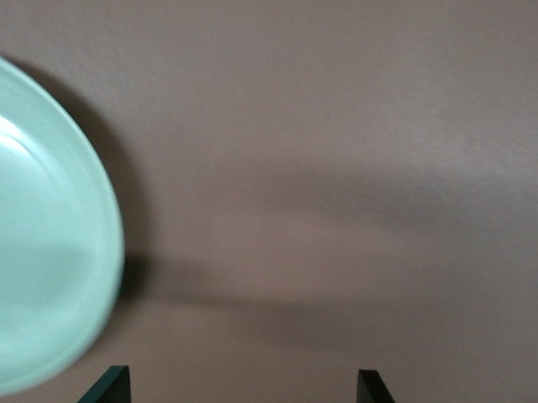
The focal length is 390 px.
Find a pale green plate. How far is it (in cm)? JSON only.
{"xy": [37, 242], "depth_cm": 22.7}
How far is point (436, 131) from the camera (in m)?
0.233
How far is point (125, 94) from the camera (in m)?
0.216
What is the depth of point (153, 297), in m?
0.247
